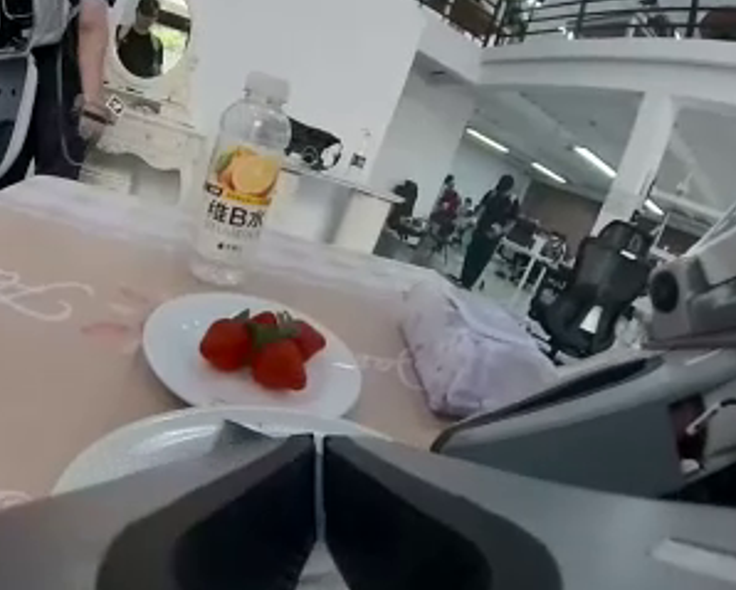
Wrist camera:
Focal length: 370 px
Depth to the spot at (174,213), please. about 46.4 centimetres
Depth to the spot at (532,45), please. about 350.9 centimetres
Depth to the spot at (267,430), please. about 18.2 centimetres
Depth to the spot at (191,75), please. about 187.2 centimetres
